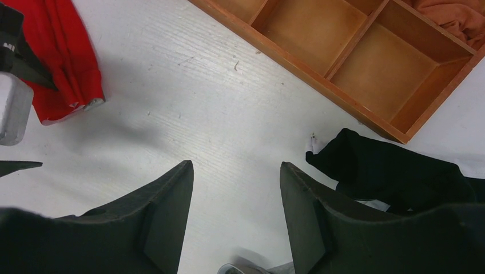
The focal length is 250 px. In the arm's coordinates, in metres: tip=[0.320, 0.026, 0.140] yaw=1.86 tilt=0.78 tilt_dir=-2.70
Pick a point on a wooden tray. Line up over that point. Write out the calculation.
Wooden tray: pixel (379, 59)
Where the gripper would land: (255, 140)
Error right in the picture ≈ 0.127 m
Error up in the picture ≈ 0.085 m
Picture right, in the arm's axes = (cos(yaw), sin(yaw)) = (cos(1.86), sin(1.86)) = (-0.285, 0.958)
Picture up, in the arm's axes = (-sin(yaw), cos(yaw)) = (-0.958, -0.285)
Move = error right * picture right + error up * picture up = 0.127 * (-0.285, 0.958) + 0.085 * (-0.958, -0.285) = (-0.118, 0.097) m
New position = tip + move = (0.320, 0.026) + (-0.118, 0.097) = (0.202, 0.123) m
Length of the move = sqrt((-0.118)^2 + 0.097^2) = 0.153 m
Lined up already (within 0.02 m)? 0.153 >= 0.02, so no
